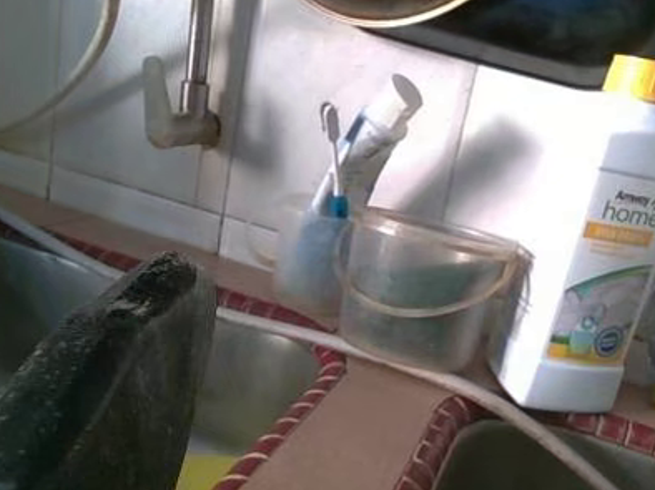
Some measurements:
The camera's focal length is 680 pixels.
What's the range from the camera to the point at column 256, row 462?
~0.337 metres.
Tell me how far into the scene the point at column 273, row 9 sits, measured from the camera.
~0.540 metres.
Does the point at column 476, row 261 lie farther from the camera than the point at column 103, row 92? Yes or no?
No.
